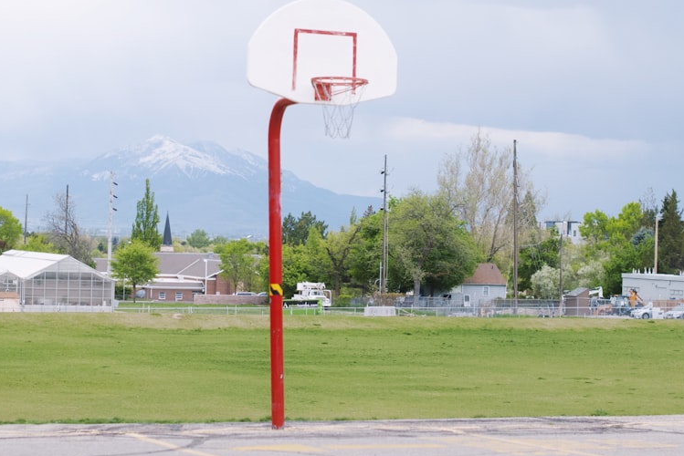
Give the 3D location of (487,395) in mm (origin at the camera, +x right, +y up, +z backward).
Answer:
(4719, -5445, -34788)

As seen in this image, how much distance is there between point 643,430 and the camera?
18.2 meters

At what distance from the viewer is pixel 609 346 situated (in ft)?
208

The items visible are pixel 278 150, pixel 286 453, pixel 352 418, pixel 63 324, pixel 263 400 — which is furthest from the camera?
pixel 63 324

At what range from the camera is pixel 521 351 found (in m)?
59.2

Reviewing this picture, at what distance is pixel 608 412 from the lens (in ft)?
85.7

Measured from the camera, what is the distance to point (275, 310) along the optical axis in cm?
1798

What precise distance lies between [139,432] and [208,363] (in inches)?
1278

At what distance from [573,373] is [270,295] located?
30.9 meters

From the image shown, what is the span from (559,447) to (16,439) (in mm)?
7920

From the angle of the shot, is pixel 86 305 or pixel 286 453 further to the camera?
pixel 86 305

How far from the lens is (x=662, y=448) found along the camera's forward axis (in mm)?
16232

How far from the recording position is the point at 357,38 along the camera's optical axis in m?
17.7

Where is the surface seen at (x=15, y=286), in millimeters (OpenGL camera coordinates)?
(-23886, -4313, -78071)

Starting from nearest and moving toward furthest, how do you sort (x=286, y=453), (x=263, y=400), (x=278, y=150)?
(x=286, y=453) → (x=278, y=150) → (x=263, y=400)

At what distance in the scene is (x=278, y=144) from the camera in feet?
58.5

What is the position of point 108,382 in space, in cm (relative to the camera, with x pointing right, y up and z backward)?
(-869, -575, -3969)

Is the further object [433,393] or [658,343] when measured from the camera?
[658,343]

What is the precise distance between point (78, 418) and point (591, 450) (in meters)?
13.4

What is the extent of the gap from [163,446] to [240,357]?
3626 centimetres

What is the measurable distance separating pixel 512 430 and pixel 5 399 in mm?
19741

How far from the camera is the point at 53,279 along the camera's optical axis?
78.2 metres
